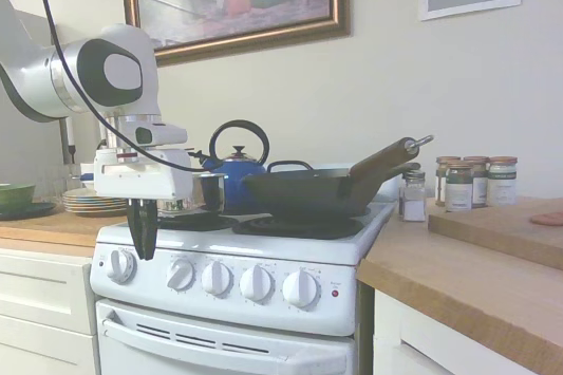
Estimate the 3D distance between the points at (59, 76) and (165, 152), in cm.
16.3
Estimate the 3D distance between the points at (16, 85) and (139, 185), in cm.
21.3
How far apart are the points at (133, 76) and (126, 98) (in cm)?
3.2
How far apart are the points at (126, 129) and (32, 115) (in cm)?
12.9
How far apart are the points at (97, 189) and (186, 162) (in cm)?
18.9
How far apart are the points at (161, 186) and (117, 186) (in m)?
0.101
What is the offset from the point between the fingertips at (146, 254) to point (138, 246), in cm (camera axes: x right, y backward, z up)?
-1.0, 0.8, 1.3
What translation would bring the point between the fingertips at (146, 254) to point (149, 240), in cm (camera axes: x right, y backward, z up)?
0.8, 1.3, 2.3
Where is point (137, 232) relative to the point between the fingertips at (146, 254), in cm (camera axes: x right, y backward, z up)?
-1.1, 1.1, 3.5
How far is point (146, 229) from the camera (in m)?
0.652
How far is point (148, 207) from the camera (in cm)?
64.5
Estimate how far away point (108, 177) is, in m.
0.681
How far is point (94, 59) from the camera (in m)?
0.517
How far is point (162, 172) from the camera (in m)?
0.601
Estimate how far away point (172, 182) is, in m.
0.586
